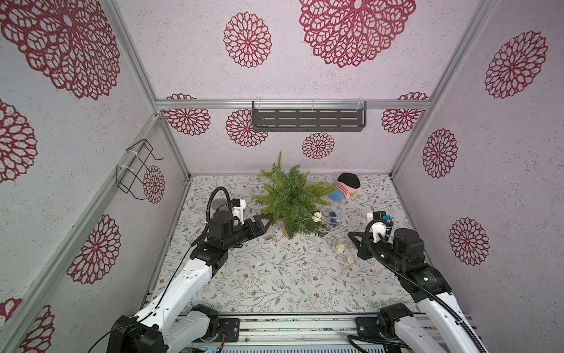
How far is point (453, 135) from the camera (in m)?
0.862
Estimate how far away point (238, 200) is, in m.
0.737
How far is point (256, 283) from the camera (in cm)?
86.2
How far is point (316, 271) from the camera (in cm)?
89.4
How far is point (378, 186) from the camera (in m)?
1.191
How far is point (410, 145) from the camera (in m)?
1.105
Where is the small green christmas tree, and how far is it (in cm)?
(292, 199), 76.9 cm
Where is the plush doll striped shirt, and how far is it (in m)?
(347, 184), 1.091 m
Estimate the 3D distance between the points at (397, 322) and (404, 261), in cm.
22.9
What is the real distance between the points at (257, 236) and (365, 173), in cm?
85.6
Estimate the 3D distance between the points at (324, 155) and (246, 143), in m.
0.422
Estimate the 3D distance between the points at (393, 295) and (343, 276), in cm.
19.2
